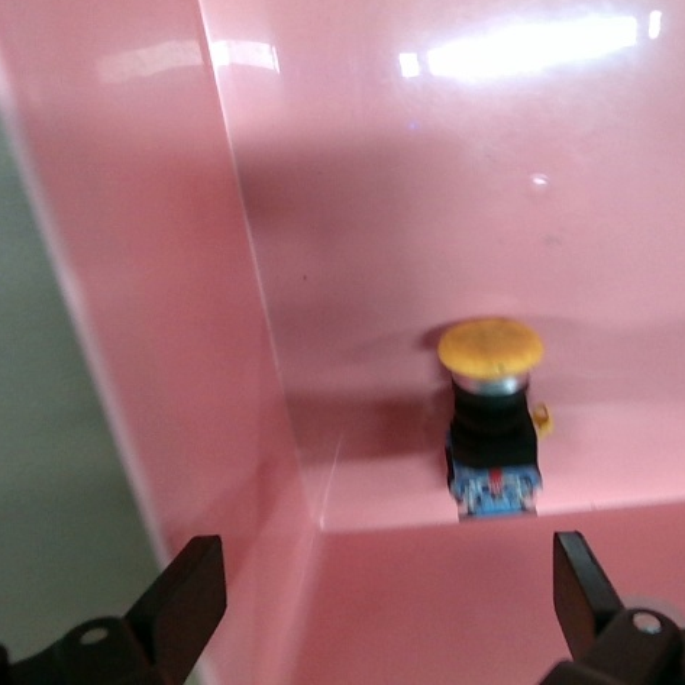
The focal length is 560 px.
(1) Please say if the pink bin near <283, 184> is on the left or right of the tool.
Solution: left
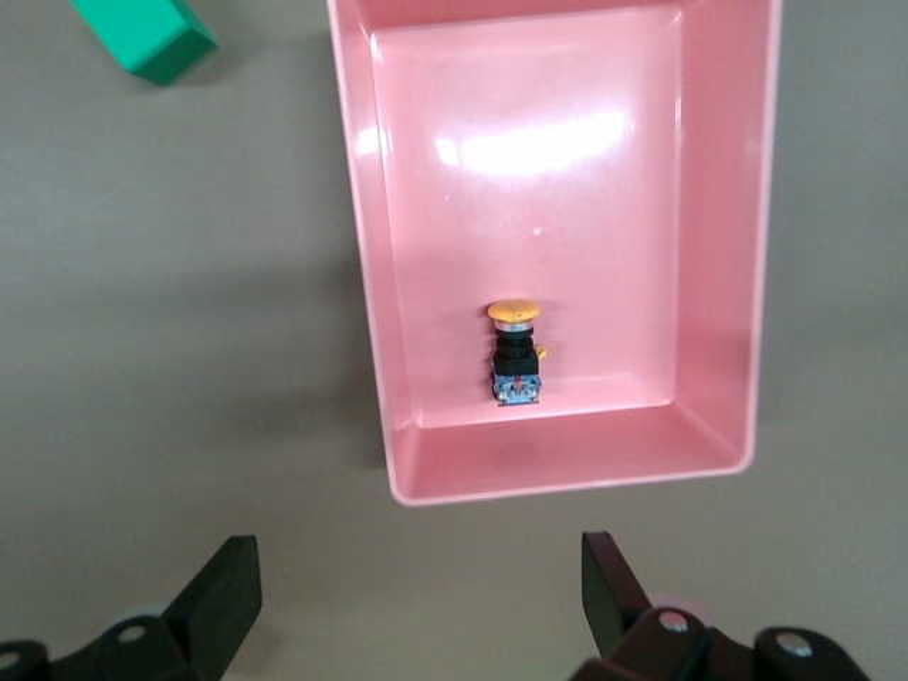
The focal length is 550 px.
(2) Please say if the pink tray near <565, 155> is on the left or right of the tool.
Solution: right
